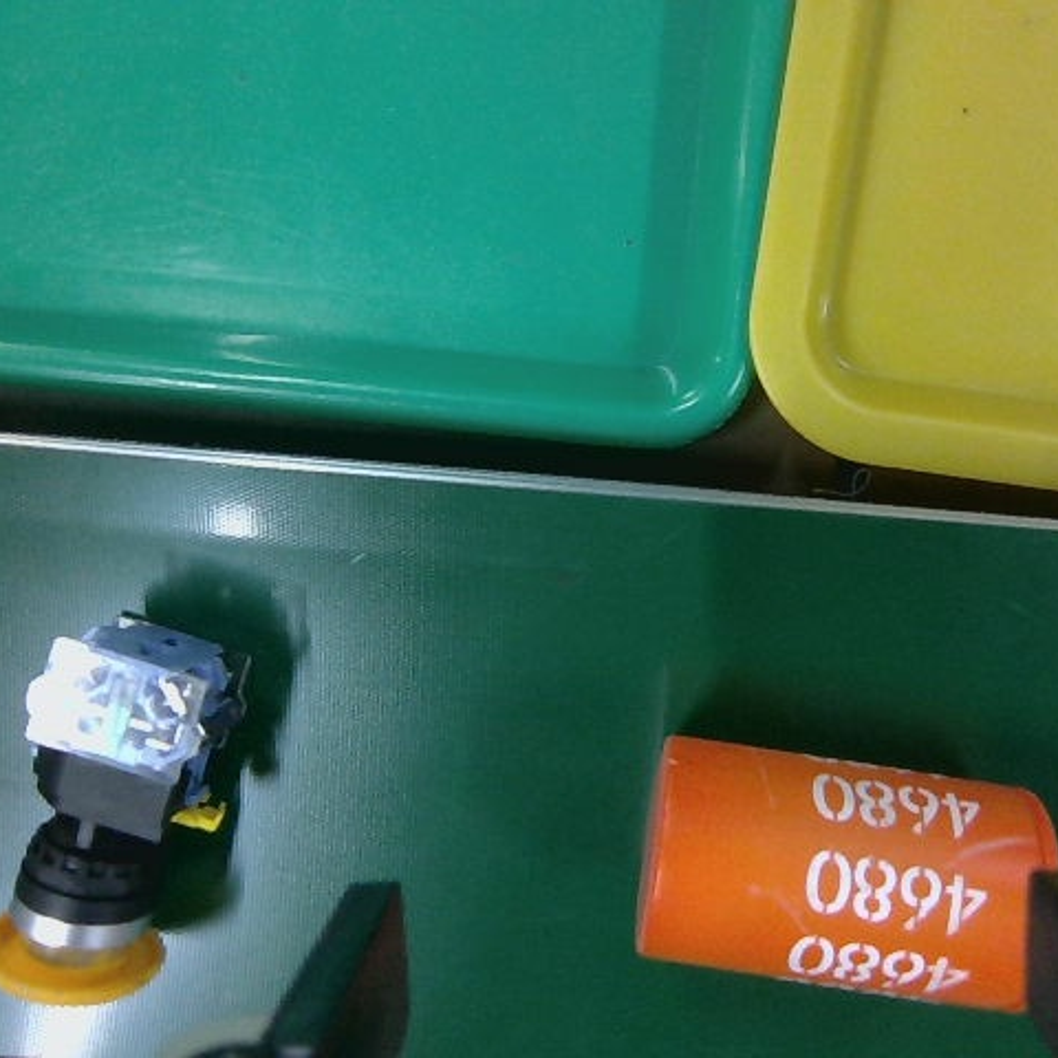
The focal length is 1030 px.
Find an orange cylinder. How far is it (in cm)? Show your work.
Position in the image: (796, 869)
Edge pixels: (832, 986), (866, 766)
Size in pixels = sqrt((866 - 832)^2 + (986 - 766)^2) = 223 px
True size: about 4.5 cm
Depth = focal length * true size / size in pixels = 1030 * 4.5 / 223 = 20.8 cm
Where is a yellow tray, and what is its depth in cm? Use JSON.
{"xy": [1048, 265], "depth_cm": 28.7}
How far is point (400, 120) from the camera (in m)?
0.284
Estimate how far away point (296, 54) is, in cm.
28.1
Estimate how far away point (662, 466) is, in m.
0.295
